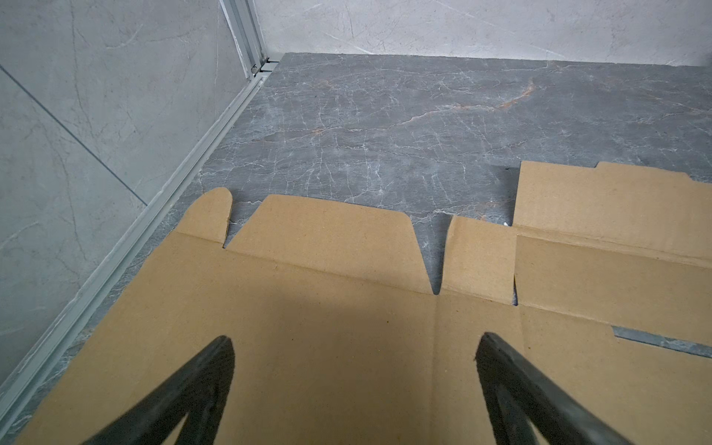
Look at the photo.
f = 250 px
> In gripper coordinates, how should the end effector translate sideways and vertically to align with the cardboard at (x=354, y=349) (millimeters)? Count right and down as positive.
[1, 48]
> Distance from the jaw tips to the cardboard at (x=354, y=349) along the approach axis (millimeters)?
36
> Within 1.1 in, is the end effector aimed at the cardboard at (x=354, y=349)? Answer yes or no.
No.
